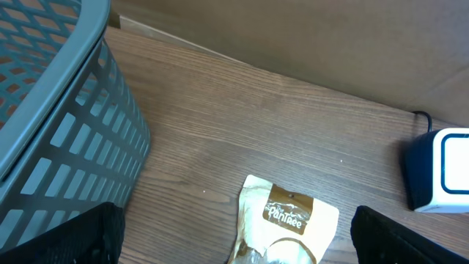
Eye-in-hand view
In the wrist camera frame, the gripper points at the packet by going down.
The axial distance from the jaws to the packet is 19.3 cm.
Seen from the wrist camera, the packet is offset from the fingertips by 7.9 cm to the right.
